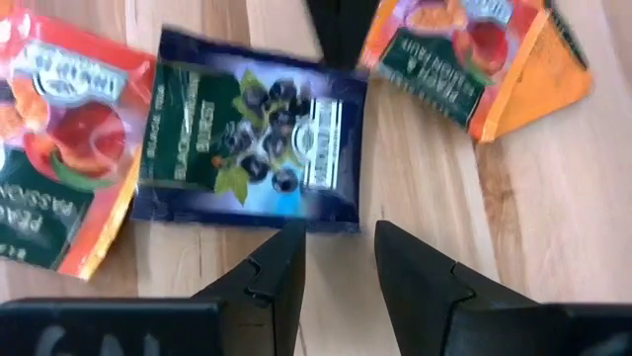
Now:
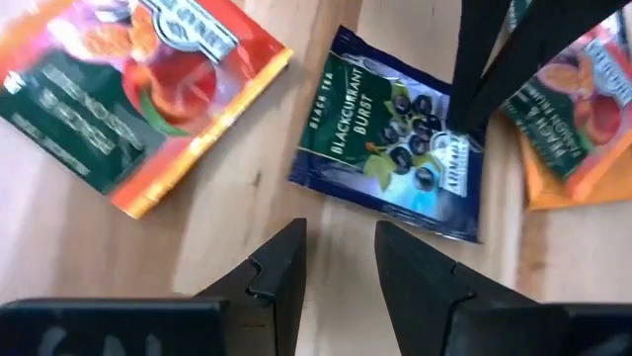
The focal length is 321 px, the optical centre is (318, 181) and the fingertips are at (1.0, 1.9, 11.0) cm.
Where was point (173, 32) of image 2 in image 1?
[59, 91]
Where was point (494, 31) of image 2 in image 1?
out of view
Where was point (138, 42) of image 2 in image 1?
[29, 114]
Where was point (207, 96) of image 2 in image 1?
[119, 139]
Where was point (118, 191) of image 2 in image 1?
[65, 260]
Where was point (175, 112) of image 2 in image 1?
[93, 165]
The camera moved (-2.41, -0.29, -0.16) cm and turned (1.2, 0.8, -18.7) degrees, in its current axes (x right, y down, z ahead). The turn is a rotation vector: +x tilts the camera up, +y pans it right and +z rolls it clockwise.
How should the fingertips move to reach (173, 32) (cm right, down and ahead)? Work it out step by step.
Same point in image 1: (59, 91)
Lens distortion: small
Without the rotation = (59, 91) rotated by (-1.2, -0.8, 18.7) degrees = (96, 18)
Shift in x = 96 − 173 = -77 px
Pixels from centre = 96 − 318 = -222 px
Depth = (focal length × move right − pixels from centre × move ahead) / shift = (321 × (-2.41) − (-222) × (-0.16)) / (-77) = (-773.61 − 35.52) / (-77) = -809.13 / (-77) = 10.5 cm
Right of the camera = (x − centre x) × depth / focal length = (173 − 318) × 10.5 / 321 = -4.7 cm
Down from the camera = (y − centre y) × depth / focal length = (32 − 181) × 10.5 / 321 = -4.9 cm
Offset = (right, down, depth) − fingertips = (-4.7, -4.9, 10.5) − (1.0, 1.9, 11.0) = (-5.7, -6.8, -0.5) cm
Is that point where the fingertips would close? no
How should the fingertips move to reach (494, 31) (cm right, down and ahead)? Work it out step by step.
Same point in image 1: out of view, so can't triangulate
Estimated depth ≈ 10.8 cm
Right of the camera = (x − centre x) × depth / focal length = (494 − 318) × 10.8 / 321 = 5.9 cm
Down from the camera = (y − centre y) × depth / focal length = (31 − 181) × 10.8 / 321 = -5.0 cm
Offset = (right, down, depth) − fingertips = (5.9, -5.0, 10.8) − (1.0, 1.9, 11.0) = (4.9, -6.9, -0.2) cm
Is that point where the fingertips would close? no
